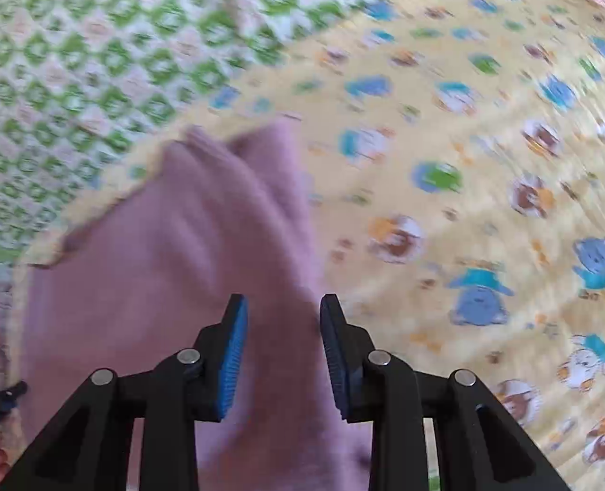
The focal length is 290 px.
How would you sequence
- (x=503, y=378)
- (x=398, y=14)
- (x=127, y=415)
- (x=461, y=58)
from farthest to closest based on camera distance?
(x=398, y=14) > (x=461, y=58) > (x=503, y=378) > (x=127, y=415)

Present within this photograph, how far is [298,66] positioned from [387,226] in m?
0.202

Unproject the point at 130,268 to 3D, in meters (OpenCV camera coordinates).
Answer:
(-0.137, 0.020, 0.204)

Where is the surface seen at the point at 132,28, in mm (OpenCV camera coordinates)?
(-189, -245, 217)

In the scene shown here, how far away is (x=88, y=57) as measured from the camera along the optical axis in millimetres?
220

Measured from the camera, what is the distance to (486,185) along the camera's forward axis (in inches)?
6.09

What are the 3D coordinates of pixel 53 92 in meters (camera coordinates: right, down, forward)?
(-0.317, -0.193, 0.229)

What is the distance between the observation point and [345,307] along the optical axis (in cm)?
17.3

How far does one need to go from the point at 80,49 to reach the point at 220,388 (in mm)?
385

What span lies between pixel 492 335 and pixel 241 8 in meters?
0.363

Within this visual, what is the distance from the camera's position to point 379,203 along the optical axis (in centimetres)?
18.2

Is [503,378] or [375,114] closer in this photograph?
[503,378]

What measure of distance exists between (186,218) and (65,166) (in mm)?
320

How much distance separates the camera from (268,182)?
0.189m

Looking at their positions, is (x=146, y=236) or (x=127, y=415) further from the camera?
(x=146, y=236)

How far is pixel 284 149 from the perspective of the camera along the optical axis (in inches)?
7.75

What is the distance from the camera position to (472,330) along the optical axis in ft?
0.446

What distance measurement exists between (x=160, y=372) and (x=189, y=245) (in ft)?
0.448

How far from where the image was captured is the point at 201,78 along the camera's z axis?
295 millimetres

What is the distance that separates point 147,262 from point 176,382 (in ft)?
0.533

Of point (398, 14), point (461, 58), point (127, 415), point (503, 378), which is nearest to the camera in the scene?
point (127, 415)

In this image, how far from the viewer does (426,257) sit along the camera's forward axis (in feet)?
0.530

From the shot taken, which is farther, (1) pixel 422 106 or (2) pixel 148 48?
(2) pixel 148 48
